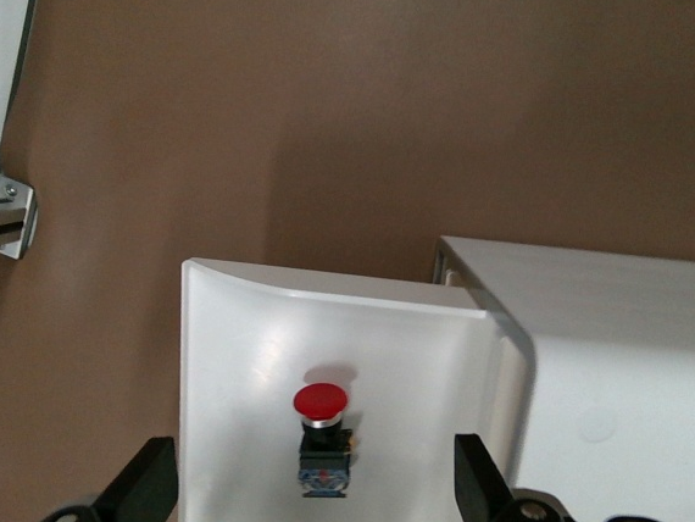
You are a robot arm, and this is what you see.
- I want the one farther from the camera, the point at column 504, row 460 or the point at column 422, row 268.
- The point at column 422, row 268.
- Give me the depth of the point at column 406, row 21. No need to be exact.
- 430 mm.
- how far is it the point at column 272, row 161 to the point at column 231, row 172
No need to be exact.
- 43 mm.
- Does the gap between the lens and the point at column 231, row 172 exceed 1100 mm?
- No.
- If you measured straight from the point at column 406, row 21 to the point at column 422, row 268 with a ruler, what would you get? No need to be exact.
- 232 mm.
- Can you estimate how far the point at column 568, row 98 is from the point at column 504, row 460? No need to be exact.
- 353 mm.
